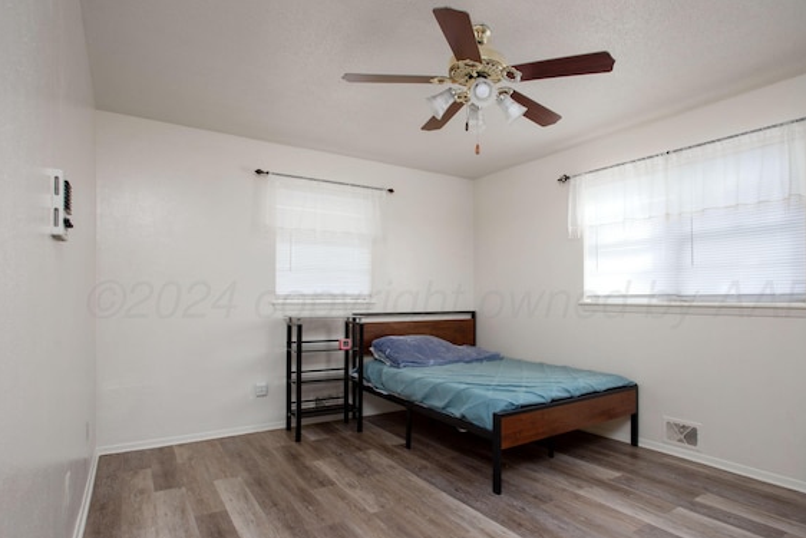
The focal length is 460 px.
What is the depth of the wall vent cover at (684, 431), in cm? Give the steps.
Endpoints: (665, 429), (698, 436)
Physical size ≈ 25.5 cm
Size in the image = √((698 − 665)² + (436 − 429)²) = 34 px
Distance from the camera = focal length × physical size / size in the image = 460 × 25.5 / 34 = 345.0 cm
